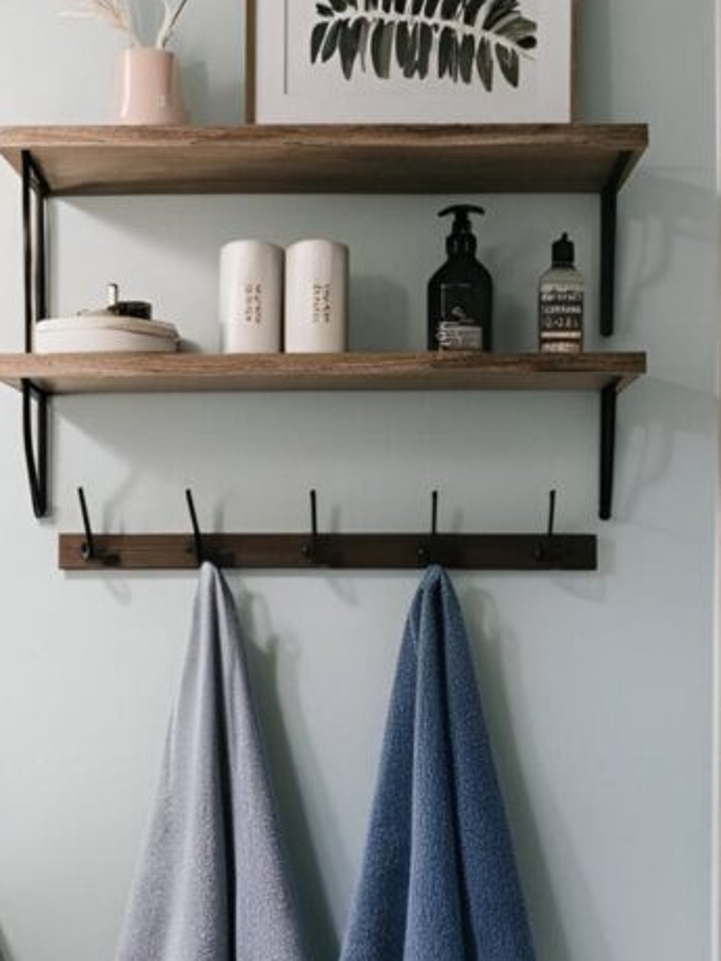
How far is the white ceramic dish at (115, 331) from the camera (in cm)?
198.7
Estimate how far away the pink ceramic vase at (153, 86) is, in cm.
202.1
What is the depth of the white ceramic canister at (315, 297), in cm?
204.1
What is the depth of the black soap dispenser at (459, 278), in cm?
204.5
